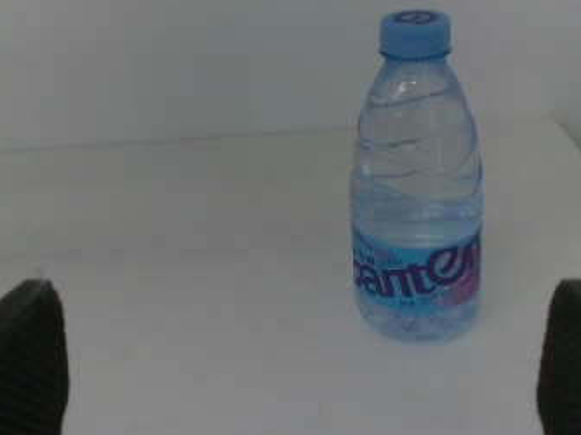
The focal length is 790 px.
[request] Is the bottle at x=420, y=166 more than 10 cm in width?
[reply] no
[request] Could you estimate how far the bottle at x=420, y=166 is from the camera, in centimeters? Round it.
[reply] 37 cm
